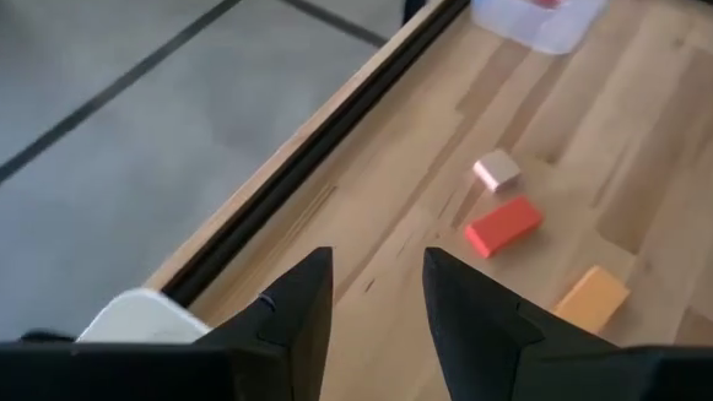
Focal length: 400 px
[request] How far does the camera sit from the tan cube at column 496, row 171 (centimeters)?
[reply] The camera sees the tan cube at column 496, row 171 at a depth of 36.6 centimeters.
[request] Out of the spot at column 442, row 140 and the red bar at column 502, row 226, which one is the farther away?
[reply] Looking at the spot at column 442, row 140 and the red bar at column 502, row 226, the one further back is the spot at column 442, row 140.
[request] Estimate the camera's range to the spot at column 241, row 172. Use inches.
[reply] The spot at column 241, row 172 is at a depth of 54.8 inches.
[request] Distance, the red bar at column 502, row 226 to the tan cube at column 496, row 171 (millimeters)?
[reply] A straight line from the red bar at column 502, row 226 to the tan cube at column 496, row 171 would be 56 millimeters long.
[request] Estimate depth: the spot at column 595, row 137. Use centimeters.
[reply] Measured from the camera, the spot at column 595, row 137 is 39.8 centimeters away.
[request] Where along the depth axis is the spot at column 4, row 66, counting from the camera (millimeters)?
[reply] The camera is separated from the spot at column 4, row 66 by 1663 millimeters.
